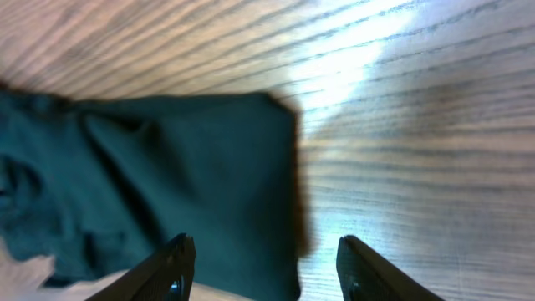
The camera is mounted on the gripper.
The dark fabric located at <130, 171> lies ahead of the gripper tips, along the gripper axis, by 0.073 metres.
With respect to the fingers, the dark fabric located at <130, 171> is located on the left.
